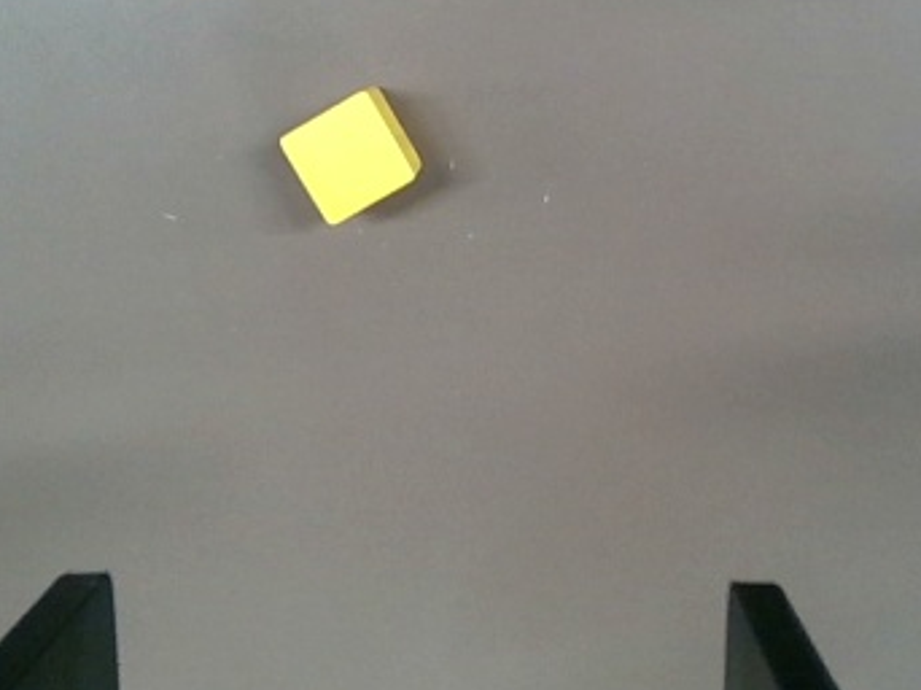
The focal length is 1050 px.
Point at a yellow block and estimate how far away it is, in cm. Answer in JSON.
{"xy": [351, 154], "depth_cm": 49.6}
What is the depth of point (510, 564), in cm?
59.2
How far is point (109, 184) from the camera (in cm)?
55.0
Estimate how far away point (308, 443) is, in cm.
57.8
